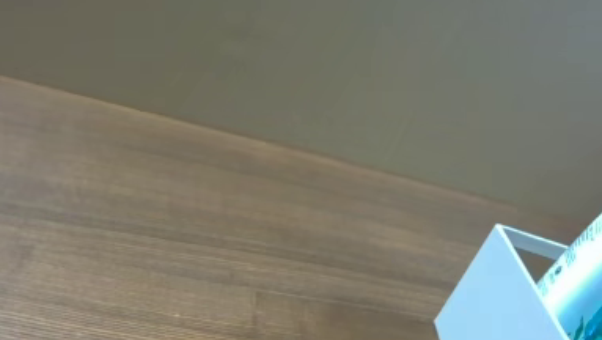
**does the surface at (304, 24) sit closer to the lens than the surface at (40, 241) does
True or false?**
False

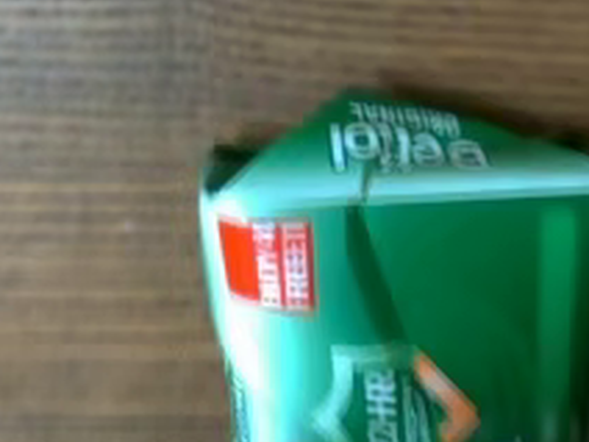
**does the surface at (379, 168) sit closer to the lens than the surface at (93, 118) does
True or false?**
True

